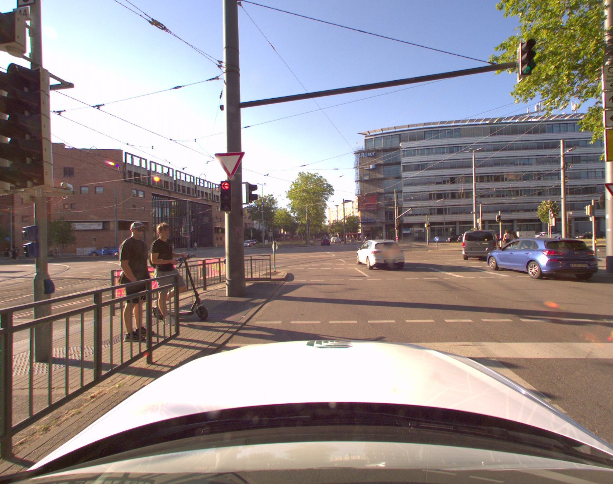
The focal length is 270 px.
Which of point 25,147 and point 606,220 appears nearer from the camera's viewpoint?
point 25,147

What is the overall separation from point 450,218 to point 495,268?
50.4 m

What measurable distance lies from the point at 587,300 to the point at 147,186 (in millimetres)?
71287

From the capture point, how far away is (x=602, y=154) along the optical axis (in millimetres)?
9341

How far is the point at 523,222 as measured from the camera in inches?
2163

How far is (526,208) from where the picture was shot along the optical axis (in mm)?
53928

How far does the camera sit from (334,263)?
53.2 feet

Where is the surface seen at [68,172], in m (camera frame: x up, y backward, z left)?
(13.07, -55.00, 45.04)

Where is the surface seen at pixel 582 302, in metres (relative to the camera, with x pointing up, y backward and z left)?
(-1.36, -5.86, -6.35)

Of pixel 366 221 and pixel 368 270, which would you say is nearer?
pixel 368 270

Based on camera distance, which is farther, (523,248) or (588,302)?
(523,248)

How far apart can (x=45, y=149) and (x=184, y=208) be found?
7218 centimetres

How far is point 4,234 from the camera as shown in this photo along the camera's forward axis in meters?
49.6

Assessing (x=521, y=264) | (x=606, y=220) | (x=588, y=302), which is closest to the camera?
(x=588, y=302)

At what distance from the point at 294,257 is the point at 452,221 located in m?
47.1

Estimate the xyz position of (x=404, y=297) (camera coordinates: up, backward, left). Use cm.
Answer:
(-139, -679, -250)

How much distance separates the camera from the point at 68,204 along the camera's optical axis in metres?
55.1

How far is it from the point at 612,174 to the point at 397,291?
77296 millimetres

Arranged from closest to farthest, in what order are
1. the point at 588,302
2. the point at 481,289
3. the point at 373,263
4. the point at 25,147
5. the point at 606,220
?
1. the point at 25,147
2. the point at 588,302
3. the point at 481,289
4. the point at 373,263
5. the point at 606,220

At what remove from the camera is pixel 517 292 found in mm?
7056

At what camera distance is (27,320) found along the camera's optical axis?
21.1ft

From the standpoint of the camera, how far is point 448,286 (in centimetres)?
822

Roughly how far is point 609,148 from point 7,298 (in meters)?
21.5
